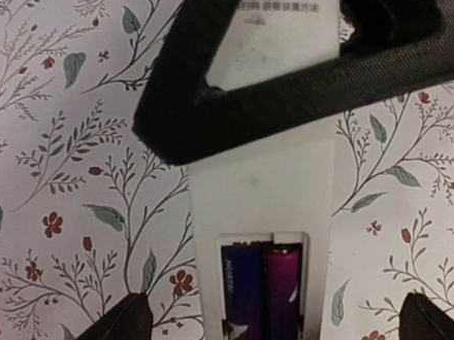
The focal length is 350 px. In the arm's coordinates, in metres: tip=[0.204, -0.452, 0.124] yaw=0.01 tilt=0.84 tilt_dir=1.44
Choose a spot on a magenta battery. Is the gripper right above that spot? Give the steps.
Magenta battery: pixel (281, 260)
Where the gripper would land: (276, 318)
Error right in the picture ≈ -0.001 m
Error up in the picture ≈ 0.017 m
Picture right, in the arm's axes = (cos(yaw), sin(yaw)) = (cos(0.01), sin(0.01)) = (1.000, 0.010)
Picture up, in the arm's axes = (-sin(yaw), cos(yaw)) = (-0.010, 1.000)
Move = error right * picture right + error up * picture up = -0.001 * (1.000, 0.010) + 0.017 * (-0.010, 1.000) = (-0.001, 0.017) m
Goal = tip + move = (0.204, -0.452) + (-0.001, 0.017) = (0.203, -0.435) m
Length of the move = sqrt((-0.001)^2 + 0.017^2) = 0.017 m
Lined up (within 0.02 m)? 0.017 < 0.02, so yes
